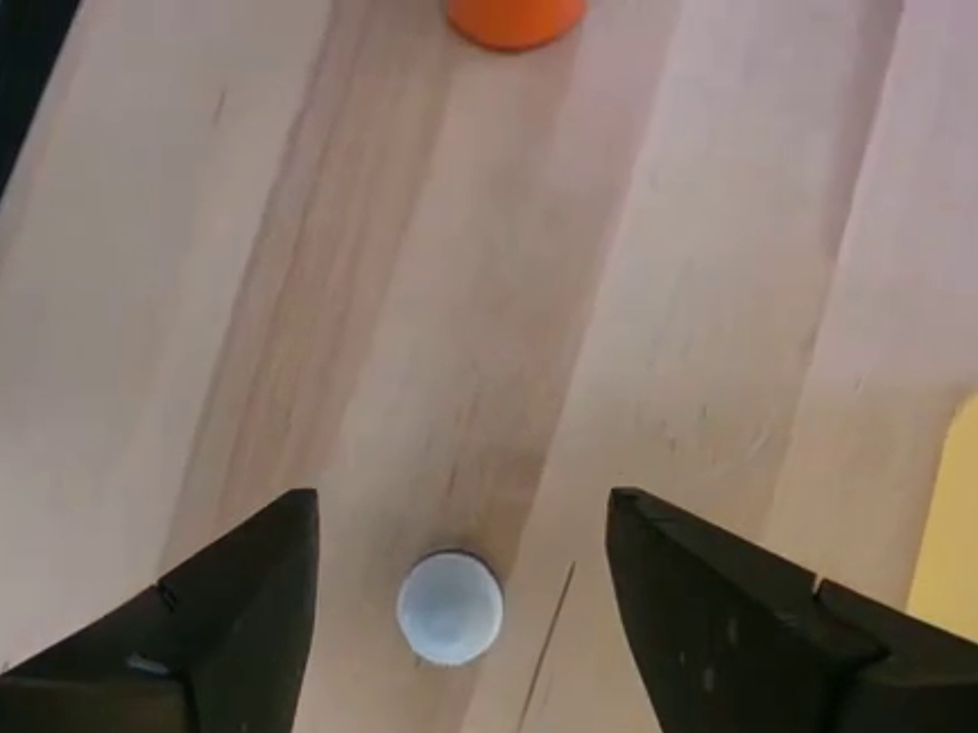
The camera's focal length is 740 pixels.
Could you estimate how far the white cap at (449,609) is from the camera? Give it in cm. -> Looks like 11.8 cm.
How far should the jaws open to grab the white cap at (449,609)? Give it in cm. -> Approximately 1.8 cm.
